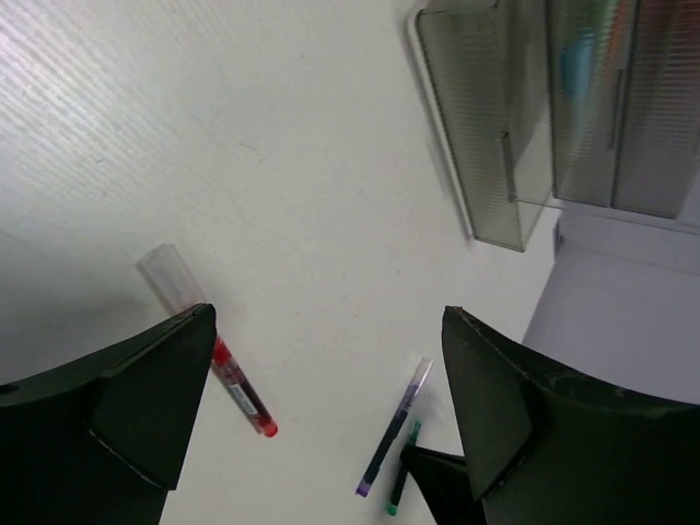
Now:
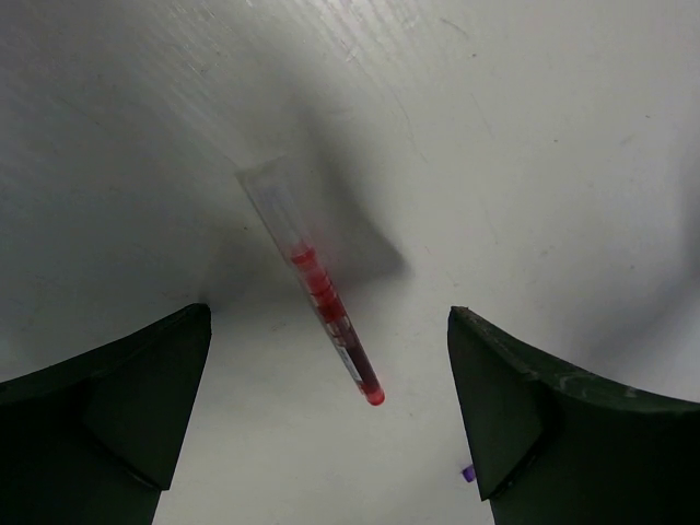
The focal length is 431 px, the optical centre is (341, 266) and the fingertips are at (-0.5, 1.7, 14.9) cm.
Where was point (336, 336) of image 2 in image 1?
[228, 375]
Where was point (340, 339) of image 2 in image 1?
[232, 378]
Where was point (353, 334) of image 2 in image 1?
[240, 371]
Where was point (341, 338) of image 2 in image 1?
[233, 377]
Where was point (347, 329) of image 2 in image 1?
[235, 368]
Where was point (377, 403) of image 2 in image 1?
[272, 434]
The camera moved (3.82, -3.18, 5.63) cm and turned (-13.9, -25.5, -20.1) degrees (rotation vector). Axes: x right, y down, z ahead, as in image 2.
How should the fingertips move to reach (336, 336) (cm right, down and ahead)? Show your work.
Same point in image 1: (228, 375)
Lens distortion: small
With the camera's turn undone = (228, 375) rotated by (13.9, 25.5, 20.1) degrees = (410, 257)
Parallax in y = 257 - 336 = -79 px
Pixels from centre = 257 - 266 = -9 px
Depth = (focal length * move down - pixels from centre * move ahead) / parallax = (431 * (-3.18) - (-9) * 5.63) / (-79) = (-1370.58 - (-50.67)) / (-79) = -1319.91 / (-79) = 16.7 cm
Right of the camera = (x - centre x) * depth / focal length = (336 - 341) * 16.7 / 431 = -0.2 cm
Down from the camera = (y - centre y) * depth / focal length = (336 - 266) * 16.7 / 431 = 2.7 cm
Offset = (right, down, depth) - fingertips = (-0.2, 2.7, 16.7) - (-0.5, 1.7, 14.9) = (0.3, 1.0, 1.8) cm
Between the fingers? no
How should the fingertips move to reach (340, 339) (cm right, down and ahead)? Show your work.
Same point in image 1: (232, 378)
Lens distortion: small
With the camera's turn undone = (232, 378) rotated by (13.9, 25.5, 20.1) degrees = (412, 261)
Parallax in y = 261 - 339 = -78 px
Pixels from centre = 261 - 266 = -5 px
Depth = (focal length * move down - pixels from centre * move ahead) / parallax = (431 * (-3.18) - (-5) * 5.63) / (-78) = (-1370.58 - (-28.15)) / (-78) = -1342.43 / (-78) = 17.2 cm
Right of the camera = (x - centre x) * depth / focal length = (340 - 341) * 17.2 / 431 = 0.0 cm
Down from the camera = (y - centre y) * depth / focal length = (339 - 266) * 17.2 / 431 = 2.9 cm
Offset = (right, down, depth) - fingertips = (0.0, 2.9, 17.2) - (-0.5, 1.7, 14.9) = (0.5, 1.2, 2.3) cm
Between the fingers? no
